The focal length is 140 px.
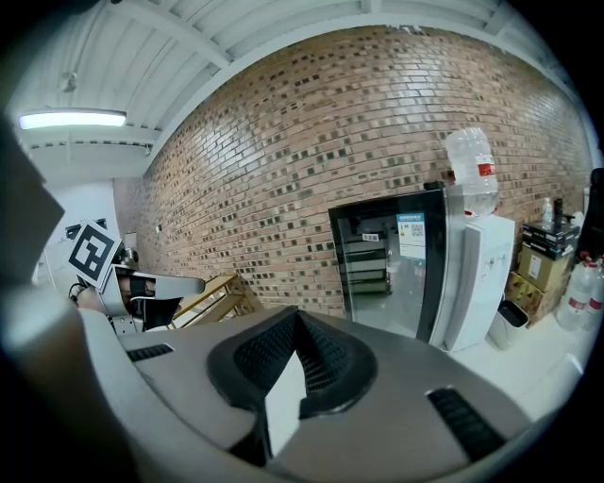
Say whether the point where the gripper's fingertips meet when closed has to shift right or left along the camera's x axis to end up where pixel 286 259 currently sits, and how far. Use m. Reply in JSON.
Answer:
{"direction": "left", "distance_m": 0.092}

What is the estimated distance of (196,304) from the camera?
30.69 inches

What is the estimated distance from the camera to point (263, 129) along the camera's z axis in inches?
33.93

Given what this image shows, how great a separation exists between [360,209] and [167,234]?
2363 millimetres

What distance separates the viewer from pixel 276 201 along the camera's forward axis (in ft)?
3.14

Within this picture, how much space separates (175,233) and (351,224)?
206.1 cm

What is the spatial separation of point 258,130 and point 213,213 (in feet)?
2.61

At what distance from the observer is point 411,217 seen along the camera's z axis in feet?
0.86

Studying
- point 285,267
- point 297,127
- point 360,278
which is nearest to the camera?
point 360,278

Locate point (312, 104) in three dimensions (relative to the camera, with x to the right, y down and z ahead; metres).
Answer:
(0.084, -0.842, 0.725)

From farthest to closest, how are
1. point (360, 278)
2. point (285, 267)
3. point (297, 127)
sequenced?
point (285, 267) → point (297, 127) → point (360, 278)

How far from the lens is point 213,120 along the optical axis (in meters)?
0.96

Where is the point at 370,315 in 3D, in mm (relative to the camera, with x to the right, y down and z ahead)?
(270, 310, 470)

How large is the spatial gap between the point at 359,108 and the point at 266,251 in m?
1.16

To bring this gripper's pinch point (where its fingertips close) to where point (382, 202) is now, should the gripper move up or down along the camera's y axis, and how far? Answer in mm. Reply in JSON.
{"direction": "up", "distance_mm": 133}

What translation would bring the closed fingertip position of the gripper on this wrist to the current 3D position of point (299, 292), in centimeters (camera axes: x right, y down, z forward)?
(0.6, 40.4, 96.5)

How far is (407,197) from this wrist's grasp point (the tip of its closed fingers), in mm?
312

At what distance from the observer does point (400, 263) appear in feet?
1.03

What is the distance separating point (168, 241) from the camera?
5.284 feet

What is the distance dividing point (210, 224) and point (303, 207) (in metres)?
0.92

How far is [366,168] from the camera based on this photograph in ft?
2.42

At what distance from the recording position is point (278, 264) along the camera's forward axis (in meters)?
1.07

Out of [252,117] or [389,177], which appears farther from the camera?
[252,117]

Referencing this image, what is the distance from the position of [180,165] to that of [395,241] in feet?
6.45

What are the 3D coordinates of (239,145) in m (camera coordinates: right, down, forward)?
(-0.466, -0.687, 0.947)

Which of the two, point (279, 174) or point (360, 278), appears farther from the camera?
point (279, 174)

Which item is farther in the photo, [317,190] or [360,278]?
[317,190]
